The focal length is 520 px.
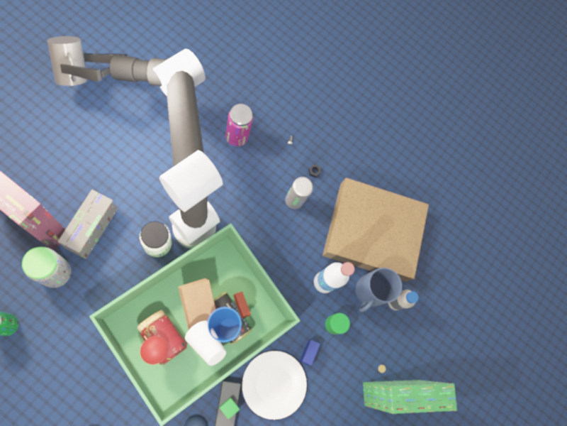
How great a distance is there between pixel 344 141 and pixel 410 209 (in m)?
0.287

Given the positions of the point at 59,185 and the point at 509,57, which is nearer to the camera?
the point at 59,185

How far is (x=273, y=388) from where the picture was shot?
134.9cm

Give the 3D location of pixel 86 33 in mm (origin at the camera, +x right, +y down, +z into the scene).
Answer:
(-578, -528, 1528)

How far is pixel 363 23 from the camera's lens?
170.0 centimetres

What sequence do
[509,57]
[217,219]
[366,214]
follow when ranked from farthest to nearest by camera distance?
[509,57] → [366,214] → [217,219]

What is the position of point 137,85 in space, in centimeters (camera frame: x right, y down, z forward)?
(-42.3, -37.0, 151.1)

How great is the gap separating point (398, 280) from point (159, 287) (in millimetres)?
630

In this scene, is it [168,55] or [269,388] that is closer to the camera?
[269,388]

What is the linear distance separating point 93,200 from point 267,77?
63.7 cm

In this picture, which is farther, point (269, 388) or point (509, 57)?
point (509, 57)

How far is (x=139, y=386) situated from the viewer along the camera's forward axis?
1.206m

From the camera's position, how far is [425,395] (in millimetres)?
1207

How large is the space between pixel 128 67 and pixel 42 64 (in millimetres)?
366

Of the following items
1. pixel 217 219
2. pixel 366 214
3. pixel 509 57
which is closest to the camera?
pixel 217 219

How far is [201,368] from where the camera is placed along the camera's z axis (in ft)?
4.372

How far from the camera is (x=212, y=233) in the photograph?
55.00 inches

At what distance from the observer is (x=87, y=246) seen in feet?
4.305

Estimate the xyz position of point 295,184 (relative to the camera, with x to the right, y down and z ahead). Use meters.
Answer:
(0.033, -0.076, 1.368)

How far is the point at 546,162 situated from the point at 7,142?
1.615 m

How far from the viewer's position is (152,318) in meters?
1.273

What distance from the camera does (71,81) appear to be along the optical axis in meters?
1.347

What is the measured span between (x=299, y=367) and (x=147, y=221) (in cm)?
56.3
